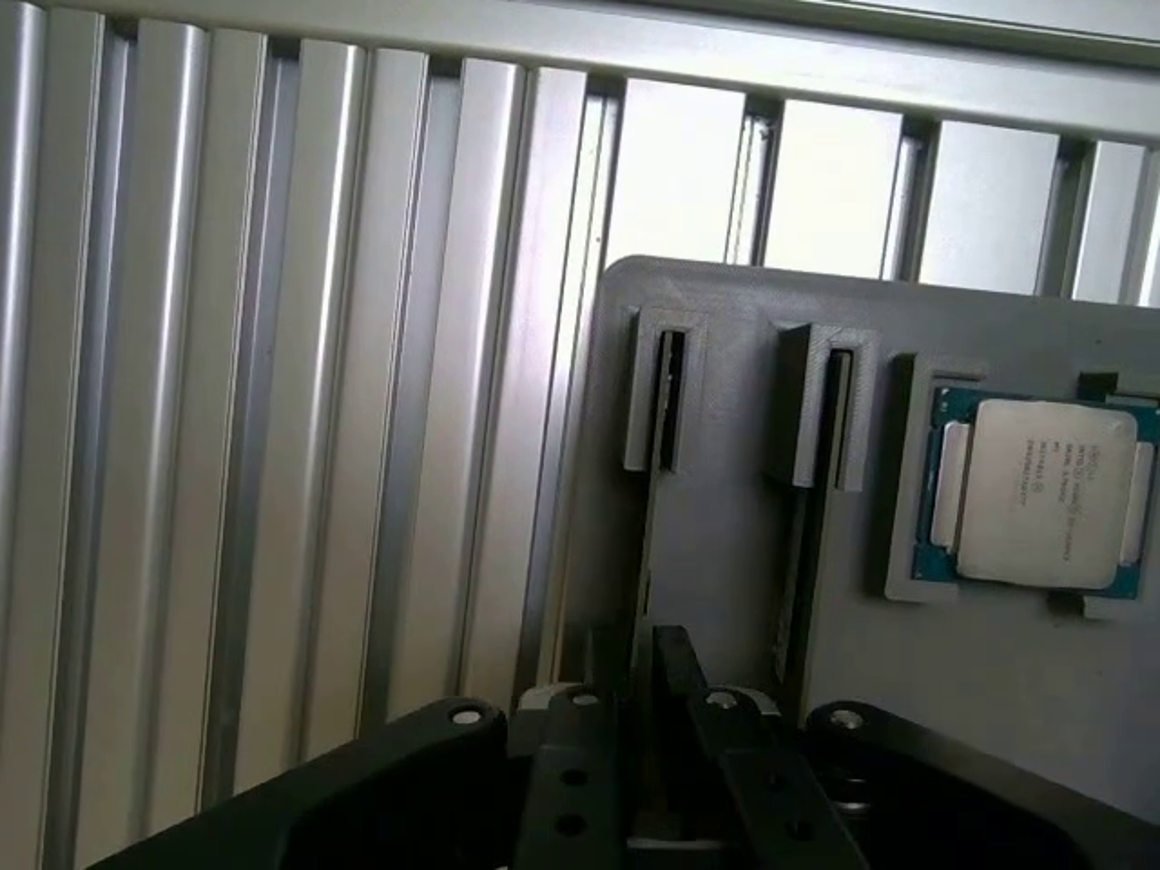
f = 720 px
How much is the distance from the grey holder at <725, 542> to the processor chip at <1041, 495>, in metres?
around 0.072 m
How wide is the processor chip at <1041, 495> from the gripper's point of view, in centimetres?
around 3.9 cm
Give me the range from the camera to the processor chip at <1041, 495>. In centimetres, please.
around 16.1 cm
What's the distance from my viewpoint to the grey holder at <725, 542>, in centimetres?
around 17.6 cm
